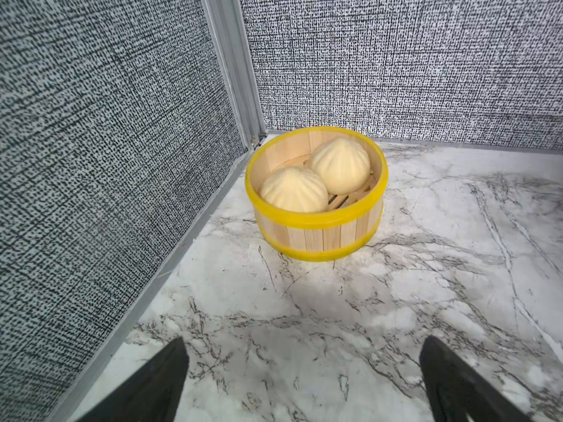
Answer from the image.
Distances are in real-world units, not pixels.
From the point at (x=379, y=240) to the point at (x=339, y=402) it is 15 cm.
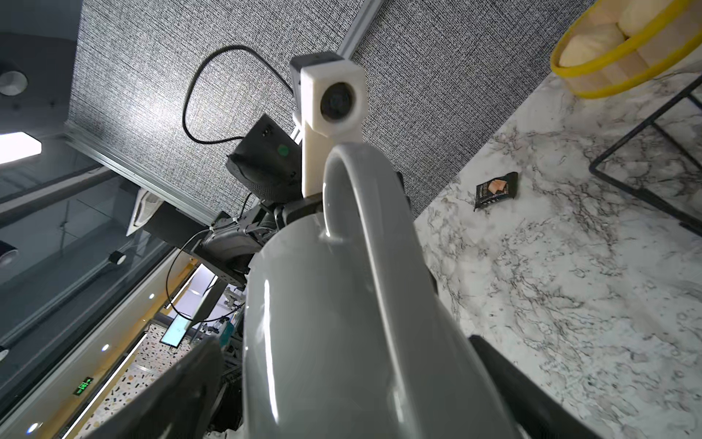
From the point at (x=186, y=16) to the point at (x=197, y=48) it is 6 cm.
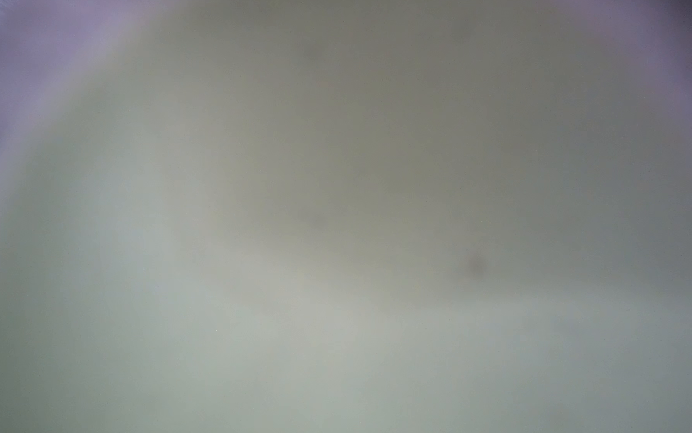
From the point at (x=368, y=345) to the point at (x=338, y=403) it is 1 cm.
